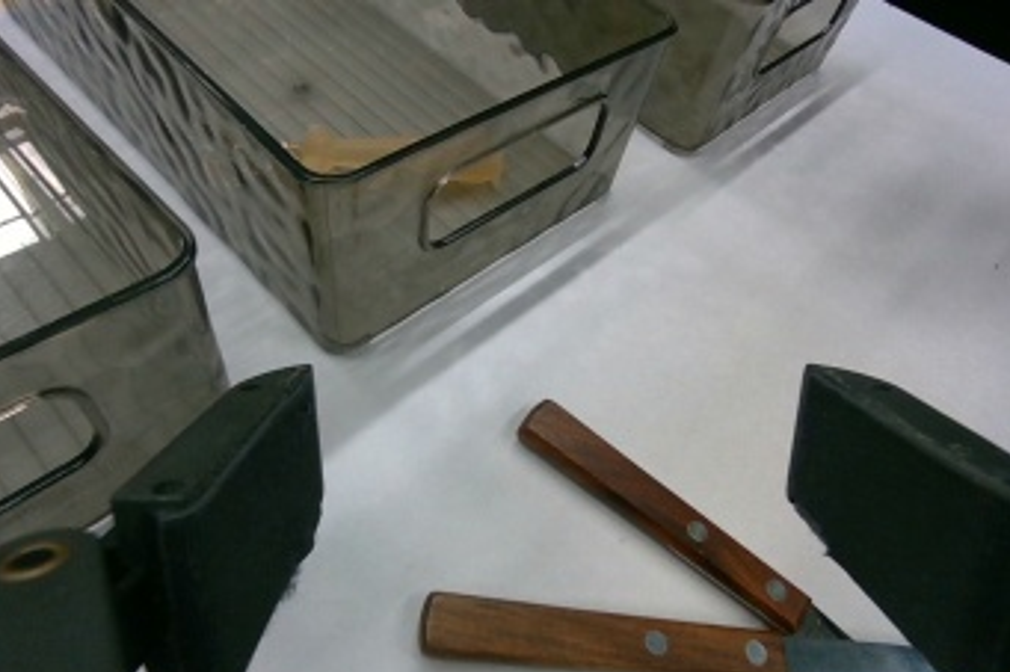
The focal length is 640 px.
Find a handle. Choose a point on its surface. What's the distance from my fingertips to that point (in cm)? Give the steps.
Where the fingertips would meet: at (564, 392), depth: about 11.2 cm
Handle: at (555, 436), depth: about 19.8 cm
Forward = object depth - fingertip depth = 19.8 - 11.2 = 8.6 cm
Right of the fingertips: about 0.5 cm
Down from the fingertips: about 1.9 cm
Total distance = sqrt(forward^2 + right^2 + down^2) = sqrt(8.6^2 + 0.5^2 + 1.9^2) = 8.8 cm
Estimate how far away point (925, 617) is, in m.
0.075
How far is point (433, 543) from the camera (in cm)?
18.3
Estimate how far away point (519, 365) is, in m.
0.223
